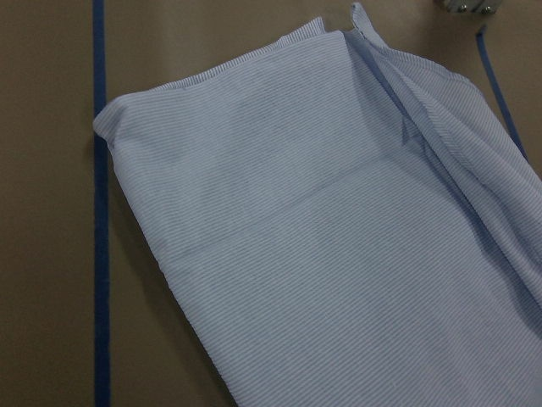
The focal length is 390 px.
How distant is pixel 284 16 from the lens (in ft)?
1.321

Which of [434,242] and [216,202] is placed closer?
[216,202]

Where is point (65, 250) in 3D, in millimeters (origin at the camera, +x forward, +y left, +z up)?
(285, 149, -32)

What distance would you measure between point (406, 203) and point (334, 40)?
17.4cm

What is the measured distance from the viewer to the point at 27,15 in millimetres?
347

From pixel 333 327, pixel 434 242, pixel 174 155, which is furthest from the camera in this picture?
pixel 434 242

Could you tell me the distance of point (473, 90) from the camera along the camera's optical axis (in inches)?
15.22

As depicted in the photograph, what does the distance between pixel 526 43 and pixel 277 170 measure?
353mm

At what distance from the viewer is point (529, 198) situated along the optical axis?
1.081 ft

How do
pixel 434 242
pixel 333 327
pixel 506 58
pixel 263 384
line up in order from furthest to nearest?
pixel 506 58
pixel 434 242
pixel 333 327
pixel 263 384

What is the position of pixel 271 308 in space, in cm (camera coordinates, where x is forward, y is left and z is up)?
(27.3, 0.0, -7.1)

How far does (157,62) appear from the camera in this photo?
354 millimetres

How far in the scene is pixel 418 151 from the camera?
14.54 inches

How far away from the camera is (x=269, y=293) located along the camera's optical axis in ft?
0.907

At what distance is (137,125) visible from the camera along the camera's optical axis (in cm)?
28.9

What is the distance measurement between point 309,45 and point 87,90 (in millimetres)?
202

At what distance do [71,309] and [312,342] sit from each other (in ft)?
0.551

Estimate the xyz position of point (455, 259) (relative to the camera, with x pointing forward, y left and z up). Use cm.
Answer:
(33.2, -15.5, -4.5)

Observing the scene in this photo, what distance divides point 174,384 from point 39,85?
0.262 metres

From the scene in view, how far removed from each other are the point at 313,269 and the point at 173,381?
12.5 cm

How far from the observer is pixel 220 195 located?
295 millimetres

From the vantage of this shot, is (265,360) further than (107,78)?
No
